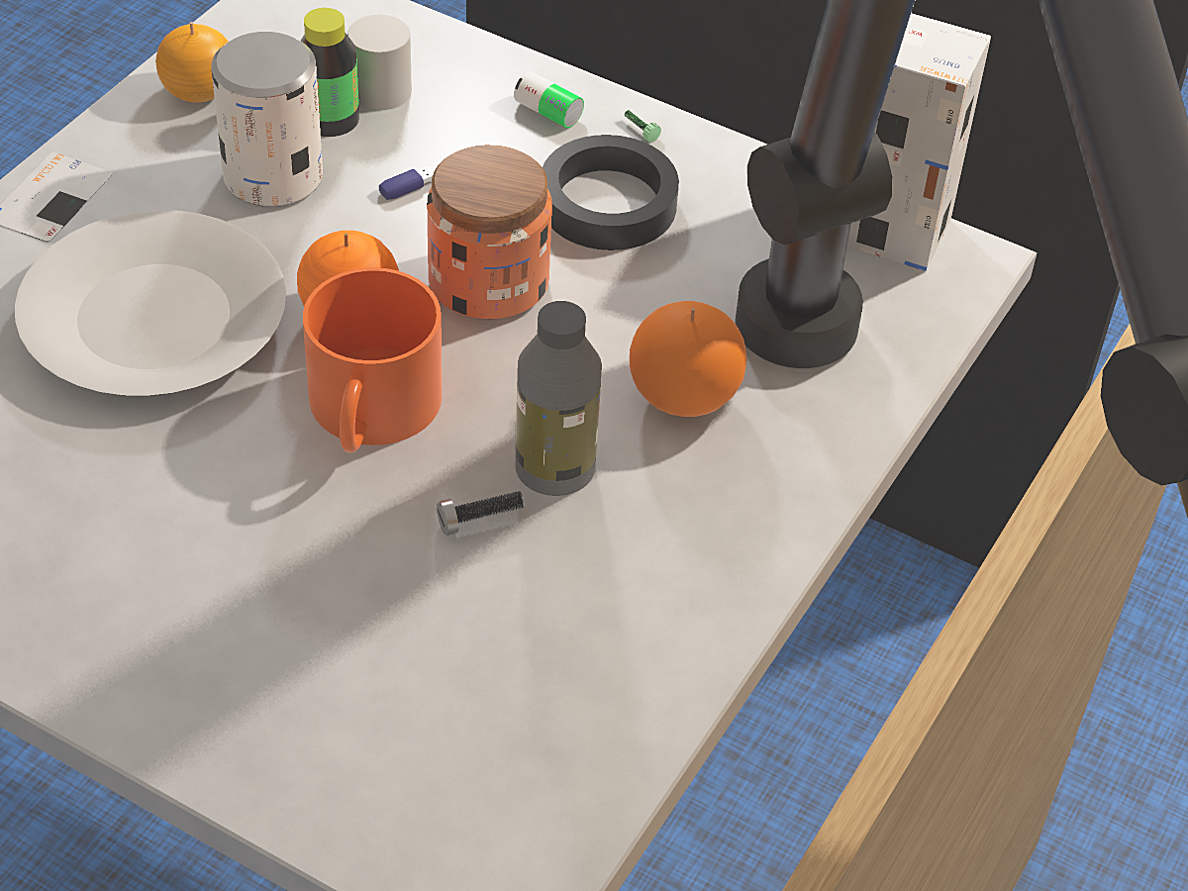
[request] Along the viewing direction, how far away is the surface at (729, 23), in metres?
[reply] Looks like 2.0 metres.
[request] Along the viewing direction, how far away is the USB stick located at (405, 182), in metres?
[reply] Looks like 1.6 metres.
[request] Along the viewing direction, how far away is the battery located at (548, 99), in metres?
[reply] Looks like 1.7 metres.
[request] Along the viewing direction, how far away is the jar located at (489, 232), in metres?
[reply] Looks like 1.5 metres.
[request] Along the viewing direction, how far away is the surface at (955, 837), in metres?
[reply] Looks like 1.4 metres.
